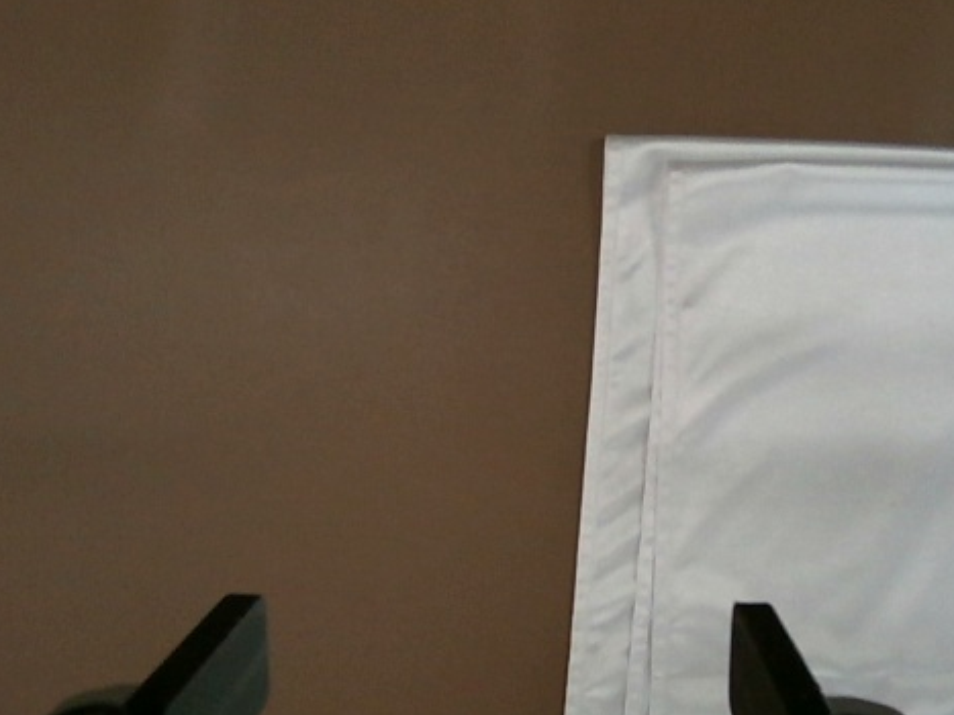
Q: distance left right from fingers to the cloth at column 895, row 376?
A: right 25 centimetres
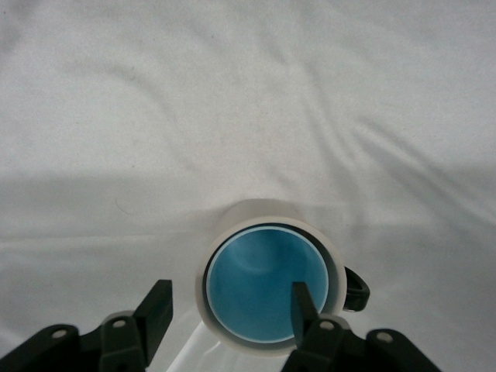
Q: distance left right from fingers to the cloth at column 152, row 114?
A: left 7 centimetres
